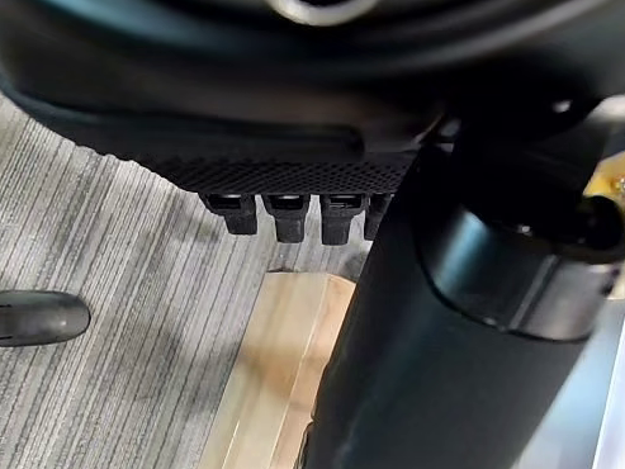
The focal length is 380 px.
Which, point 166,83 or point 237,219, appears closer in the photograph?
point 166,83

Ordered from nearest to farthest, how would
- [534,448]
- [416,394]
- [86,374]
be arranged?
[416,394], [534,448], [86,374]

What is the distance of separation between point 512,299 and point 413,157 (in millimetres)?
33

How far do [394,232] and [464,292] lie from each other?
1.7cm

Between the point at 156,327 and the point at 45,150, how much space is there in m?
0.269

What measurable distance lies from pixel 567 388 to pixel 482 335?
1.040ft

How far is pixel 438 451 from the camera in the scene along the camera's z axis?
7.4 cm

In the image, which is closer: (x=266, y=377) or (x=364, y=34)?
(x=364, y=34)

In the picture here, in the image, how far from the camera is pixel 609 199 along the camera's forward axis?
6.8 centimetres

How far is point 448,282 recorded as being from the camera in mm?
63

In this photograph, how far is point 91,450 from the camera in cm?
49.4

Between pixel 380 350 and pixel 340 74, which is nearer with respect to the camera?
pixel 340 74

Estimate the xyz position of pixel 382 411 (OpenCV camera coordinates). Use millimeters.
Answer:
(14, 36, 75)

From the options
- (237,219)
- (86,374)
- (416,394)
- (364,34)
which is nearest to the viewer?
(364,34)

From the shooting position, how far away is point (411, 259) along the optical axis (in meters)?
0.068

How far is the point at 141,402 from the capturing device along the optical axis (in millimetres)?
526

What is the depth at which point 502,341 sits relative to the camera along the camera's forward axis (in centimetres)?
6.3

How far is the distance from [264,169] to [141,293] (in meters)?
0.506

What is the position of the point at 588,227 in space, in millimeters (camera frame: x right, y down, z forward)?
(45, -1, 62)

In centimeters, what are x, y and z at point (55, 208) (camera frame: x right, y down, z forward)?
(-32.9, -3.2, 50.0)

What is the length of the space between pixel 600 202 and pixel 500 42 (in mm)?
38

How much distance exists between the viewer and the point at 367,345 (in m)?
0.077

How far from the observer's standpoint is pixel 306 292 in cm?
53.0
